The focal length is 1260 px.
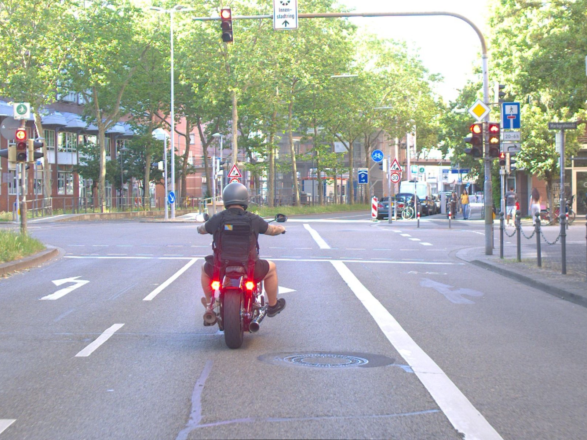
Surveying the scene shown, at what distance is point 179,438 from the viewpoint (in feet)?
25.8

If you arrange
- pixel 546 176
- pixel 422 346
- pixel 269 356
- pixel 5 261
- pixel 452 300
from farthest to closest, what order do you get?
1. pixel 546 176
2. pixel 5 261
3. pixel 452 300
4. pixel 422 346
5. pixel 269 356

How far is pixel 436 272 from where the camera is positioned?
23.6 meters

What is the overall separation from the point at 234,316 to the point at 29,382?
7.34 ft

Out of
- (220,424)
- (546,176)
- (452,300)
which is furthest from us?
(546,176)

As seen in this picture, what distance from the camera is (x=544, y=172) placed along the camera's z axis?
64.6m

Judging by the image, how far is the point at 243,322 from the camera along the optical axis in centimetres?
1155

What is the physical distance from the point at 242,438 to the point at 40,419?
1.52 metres

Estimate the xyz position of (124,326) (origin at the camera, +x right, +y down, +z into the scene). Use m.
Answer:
(-1.91, 1.19, 14.17)

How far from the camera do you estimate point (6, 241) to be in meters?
24.9

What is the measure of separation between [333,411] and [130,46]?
67.0 m

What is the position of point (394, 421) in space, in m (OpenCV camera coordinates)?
(0.68, 1.35, 8.46)

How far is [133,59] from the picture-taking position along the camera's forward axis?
7387 centimetres

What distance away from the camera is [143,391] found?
963cm

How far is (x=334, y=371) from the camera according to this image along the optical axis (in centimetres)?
1083

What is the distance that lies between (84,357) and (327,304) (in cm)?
596

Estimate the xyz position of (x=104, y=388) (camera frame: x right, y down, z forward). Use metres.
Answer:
(-1.48, 1.31, 9.84)

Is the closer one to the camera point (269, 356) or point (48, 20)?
point (269, 356)

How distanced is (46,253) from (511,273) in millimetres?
9734

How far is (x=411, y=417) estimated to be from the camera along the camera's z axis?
28.4ft

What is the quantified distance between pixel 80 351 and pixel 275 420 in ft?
12.9

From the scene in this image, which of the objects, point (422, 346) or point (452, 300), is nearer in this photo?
point (422, 346)

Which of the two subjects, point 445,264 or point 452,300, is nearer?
point 452,300
